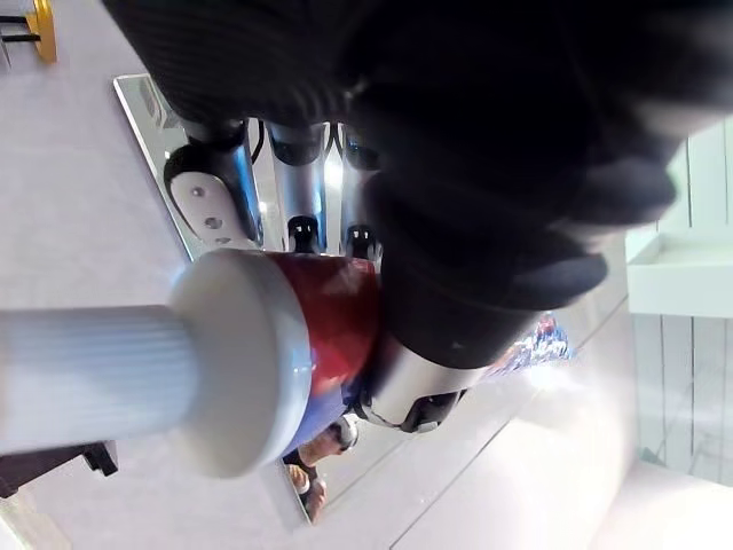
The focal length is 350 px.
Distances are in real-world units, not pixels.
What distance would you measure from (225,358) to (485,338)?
50 mm

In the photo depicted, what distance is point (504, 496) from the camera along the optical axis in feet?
3.533

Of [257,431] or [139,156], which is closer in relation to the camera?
[257,431]

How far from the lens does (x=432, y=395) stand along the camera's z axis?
0.295ft

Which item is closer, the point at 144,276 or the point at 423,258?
the point at 423,258

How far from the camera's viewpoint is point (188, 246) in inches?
19.16

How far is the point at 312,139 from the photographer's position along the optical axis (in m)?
0.112

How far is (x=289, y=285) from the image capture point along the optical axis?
6.8 centimetres

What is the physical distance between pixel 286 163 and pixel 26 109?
0.458 m

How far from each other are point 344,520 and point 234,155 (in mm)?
783

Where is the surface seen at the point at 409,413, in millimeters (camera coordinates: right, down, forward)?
(10, 35, 93)

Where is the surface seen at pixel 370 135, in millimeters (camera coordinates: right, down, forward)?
(-1, -26, 61)

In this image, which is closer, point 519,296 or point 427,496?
point 519,296

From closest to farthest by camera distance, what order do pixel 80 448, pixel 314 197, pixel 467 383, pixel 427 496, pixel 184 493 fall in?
pixel 467 383 < pixel 314 197 < pixel 80 448 < pixel 184 493 < pixel 427 496

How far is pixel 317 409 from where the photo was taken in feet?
0.237

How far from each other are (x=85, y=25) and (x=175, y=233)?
10.15 inches

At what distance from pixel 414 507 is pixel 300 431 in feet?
2.957

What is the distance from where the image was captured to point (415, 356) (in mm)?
74

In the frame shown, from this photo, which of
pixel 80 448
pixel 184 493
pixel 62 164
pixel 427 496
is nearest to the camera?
pixel 80 448

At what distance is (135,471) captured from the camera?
1.501 ft

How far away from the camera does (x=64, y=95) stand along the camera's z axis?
0.395 m

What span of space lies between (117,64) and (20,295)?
298mm

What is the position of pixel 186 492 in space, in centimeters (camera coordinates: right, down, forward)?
(-27.2, 30.0, 49.8)
